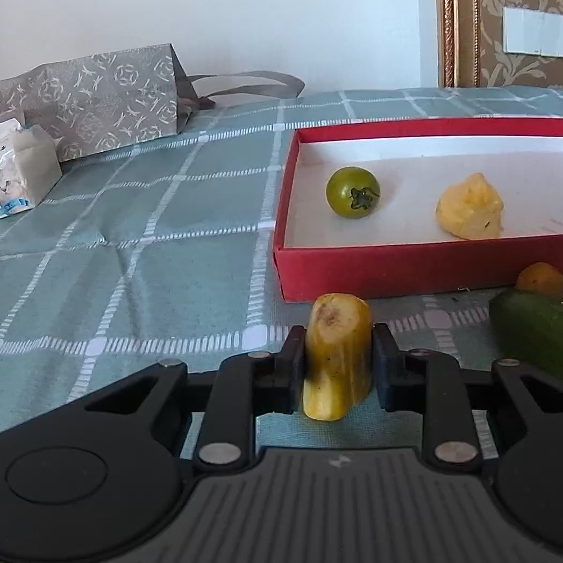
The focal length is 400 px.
What is the true 3D distance from the patterned bag near (x=99, y=102) to the yellow chunk near (x=470, y=207)? Measure in inches. No need to be exact.
~18 in
